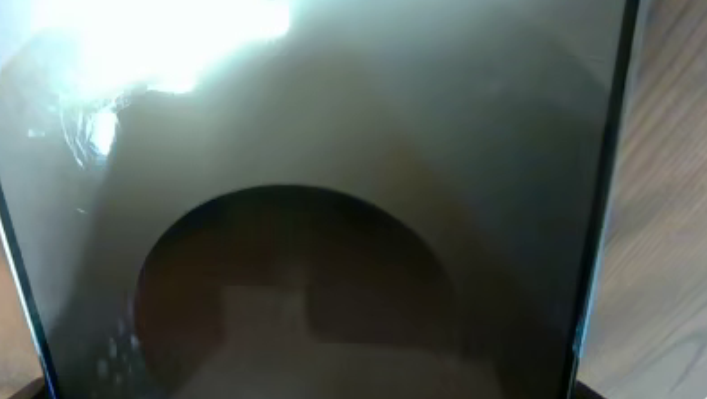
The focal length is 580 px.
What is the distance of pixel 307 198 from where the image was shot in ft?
0.244

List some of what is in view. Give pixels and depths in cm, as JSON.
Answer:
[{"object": "phone", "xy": [302, 245], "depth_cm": 7.7}]

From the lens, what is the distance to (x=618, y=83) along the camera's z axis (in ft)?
0.227

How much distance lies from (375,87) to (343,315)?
0.106 ft

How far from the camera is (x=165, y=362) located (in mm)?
84

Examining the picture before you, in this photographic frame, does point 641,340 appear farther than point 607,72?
Yes

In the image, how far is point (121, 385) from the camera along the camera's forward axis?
85 millimetres

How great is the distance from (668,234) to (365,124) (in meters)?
0.323

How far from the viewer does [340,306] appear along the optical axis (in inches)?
3.19

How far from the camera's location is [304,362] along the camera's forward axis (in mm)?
85

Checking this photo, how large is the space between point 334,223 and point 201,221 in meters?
0.017

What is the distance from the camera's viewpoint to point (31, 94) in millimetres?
68

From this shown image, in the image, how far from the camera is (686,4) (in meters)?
0.231

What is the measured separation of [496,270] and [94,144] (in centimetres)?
5.5

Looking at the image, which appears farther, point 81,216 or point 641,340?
point 641,340

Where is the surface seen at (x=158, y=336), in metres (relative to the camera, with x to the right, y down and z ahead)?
(-0.028, 0.020, 0.082)

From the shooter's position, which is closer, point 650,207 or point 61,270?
point 61,270

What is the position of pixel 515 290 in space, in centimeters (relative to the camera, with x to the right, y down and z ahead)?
(2.2, 1.2, 8.1)
